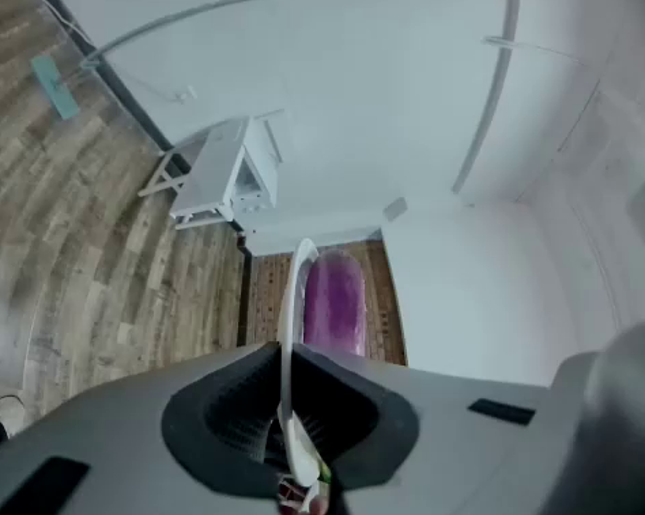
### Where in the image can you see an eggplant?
column 332, row 303

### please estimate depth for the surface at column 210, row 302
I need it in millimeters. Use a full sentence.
The surface at column 210, row 302 has a depth from the camera of 1414 millimetres.

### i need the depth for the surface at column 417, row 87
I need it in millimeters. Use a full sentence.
From where the picture was taken, the surface at column 417, row 87 is about 882 millimetres away.

